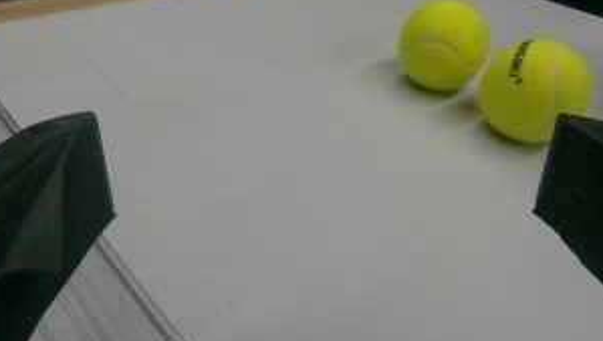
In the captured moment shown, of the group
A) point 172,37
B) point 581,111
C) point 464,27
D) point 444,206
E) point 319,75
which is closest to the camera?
point 444,206

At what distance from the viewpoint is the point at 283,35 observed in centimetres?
38.8

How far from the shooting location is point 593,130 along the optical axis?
0.077 m

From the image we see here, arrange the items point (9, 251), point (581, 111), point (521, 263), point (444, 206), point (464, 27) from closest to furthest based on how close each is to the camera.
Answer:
point (9, 251), point (521, 263), point (444, 206), point (581, 111), point (464, 27)

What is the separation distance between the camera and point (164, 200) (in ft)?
0.726

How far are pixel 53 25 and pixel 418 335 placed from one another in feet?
1.202

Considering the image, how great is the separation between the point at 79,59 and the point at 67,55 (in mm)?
11

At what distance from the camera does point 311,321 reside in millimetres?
179

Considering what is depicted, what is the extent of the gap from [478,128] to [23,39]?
352mm

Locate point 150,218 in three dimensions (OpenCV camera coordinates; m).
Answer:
(-0.073, 0.023, 0.212)

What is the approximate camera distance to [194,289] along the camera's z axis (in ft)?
0.608

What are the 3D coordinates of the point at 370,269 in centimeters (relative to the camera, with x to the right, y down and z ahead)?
(3.2, 4.5, 20.2)

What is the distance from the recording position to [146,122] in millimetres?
271

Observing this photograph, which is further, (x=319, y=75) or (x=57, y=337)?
(x=319, y=75)

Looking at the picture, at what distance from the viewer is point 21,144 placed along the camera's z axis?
0.071 metres

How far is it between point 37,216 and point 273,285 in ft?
0.440

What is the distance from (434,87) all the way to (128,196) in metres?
0.224

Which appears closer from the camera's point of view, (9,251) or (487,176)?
(9,251)

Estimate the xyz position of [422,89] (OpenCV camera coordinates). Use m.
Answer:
(0.094, -0.063, 0.338)

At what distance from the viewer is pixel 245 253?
0.662ft

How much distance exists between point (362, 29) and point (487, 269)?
279 mm

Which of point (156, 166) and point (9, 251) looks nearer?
point (9, 251)

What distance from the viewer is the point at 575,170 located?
0.262 ft
